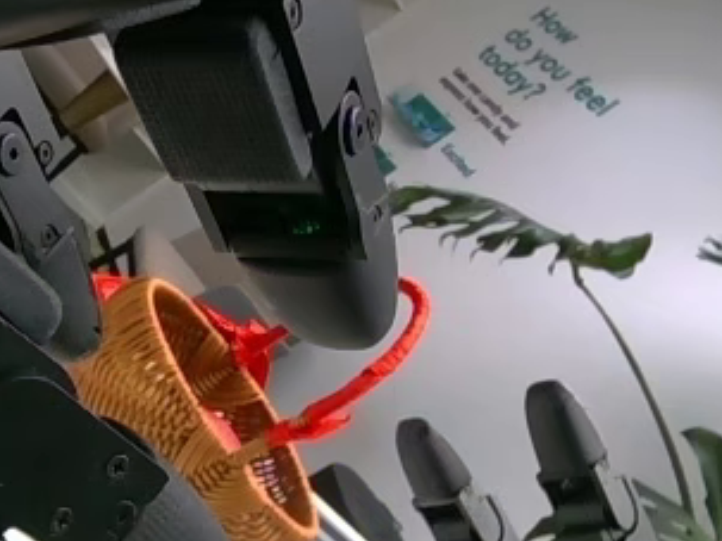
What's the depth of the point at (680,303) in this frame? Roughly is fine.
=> 3.0 m.
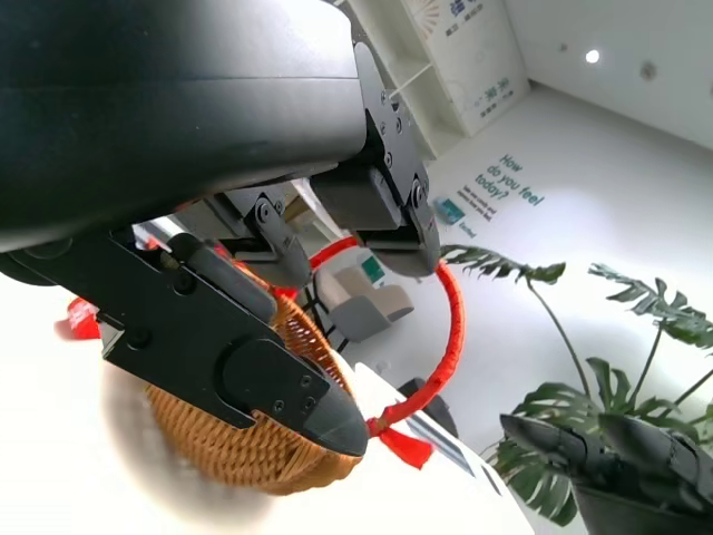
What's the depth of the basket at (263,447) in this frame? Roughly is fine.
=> 0.3 m.
